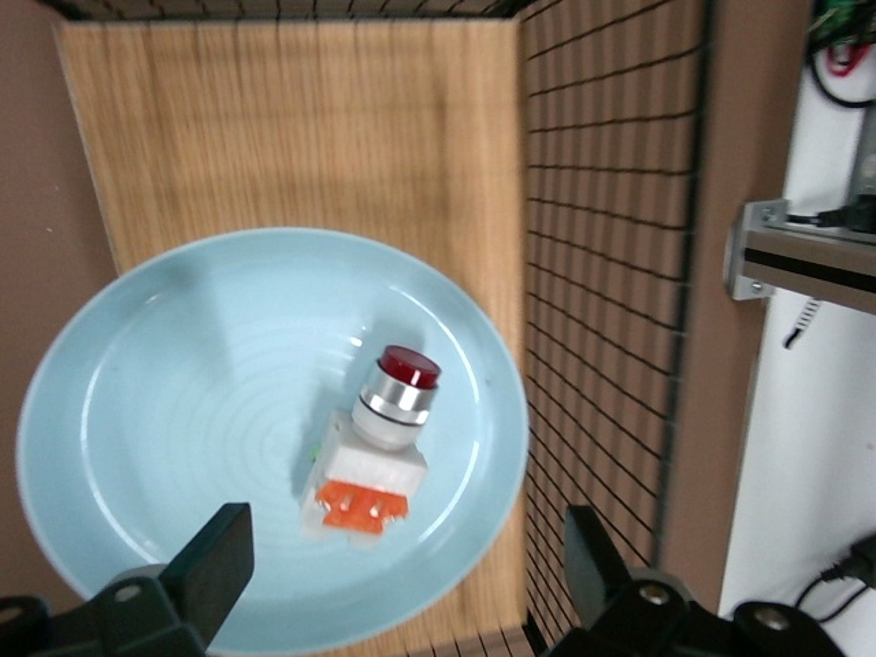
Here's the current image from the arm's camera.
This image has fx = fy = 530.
[INFO] Wrist image vertical direction from the tool axis for the white-and-orange red button: up
[INFO] wrist-cam vertical offset from the gripper axis to the round pale blue plate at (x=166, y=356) (centimeters; use signs: + is down): -5.1
[INFO] the white-and-orange red button side relative to gripper (left/right): left
[INFO] side offset from the gripper to the round pale blue plate (centimeters; count left as positive): 9.0
